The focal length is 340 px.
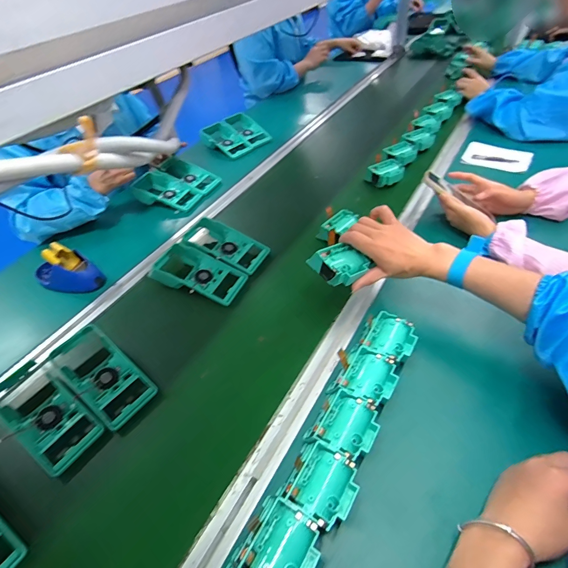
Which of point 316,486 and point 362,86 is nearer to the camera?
point 316,486

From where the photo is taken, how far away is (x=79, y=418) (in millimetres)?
513

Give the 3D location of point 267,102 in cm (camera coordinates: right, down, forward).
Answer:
(-7.1, -79.6, 151.6)

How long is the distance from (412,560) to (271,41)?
165.6 cm

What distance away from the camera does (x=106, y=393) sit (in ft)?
1.746

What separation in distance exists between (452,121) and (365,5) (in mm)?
1504

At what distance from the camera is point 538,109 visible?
914 millimetres

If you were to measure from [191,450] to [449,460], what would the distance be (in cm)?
36.7

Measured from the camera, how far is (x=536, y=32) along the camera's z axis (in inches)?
62.24

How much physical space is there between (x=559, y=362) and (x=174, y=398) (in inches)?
20.43

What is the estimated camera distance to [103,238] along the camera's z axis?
0.921m

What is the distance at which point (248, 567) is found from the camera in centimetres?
34.1

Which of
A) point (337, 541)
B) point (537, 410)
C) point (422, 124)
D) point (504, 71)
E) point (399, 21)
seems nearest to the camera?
point (337, 541)

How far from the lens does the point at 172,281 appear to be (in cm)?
66.3

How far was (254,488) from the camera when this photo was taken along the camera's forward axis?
1.397 ft

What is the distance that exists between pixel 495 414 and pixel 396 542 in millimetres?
231

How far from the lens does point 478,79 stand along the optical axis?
114.7 cm

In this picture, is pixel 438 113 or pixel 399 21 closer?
pixel 438 113

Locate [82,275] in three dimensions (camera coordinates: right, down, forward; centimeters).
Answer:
(-40.7, -1.7, 69.5)

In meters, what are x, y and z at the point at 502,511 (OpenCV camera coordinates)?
(0.229, 0.239, 0.361)

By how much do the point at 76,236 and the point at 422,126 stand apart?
1.018 m

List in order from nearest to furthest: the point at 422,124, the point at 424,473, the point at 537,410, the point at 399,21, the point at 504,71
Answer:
the point at 424,473 → the point at 537,410 → the point at 422,124 → the point at 504,71 → the point at 399,21

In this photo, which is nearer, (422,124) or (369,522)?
(369,522)
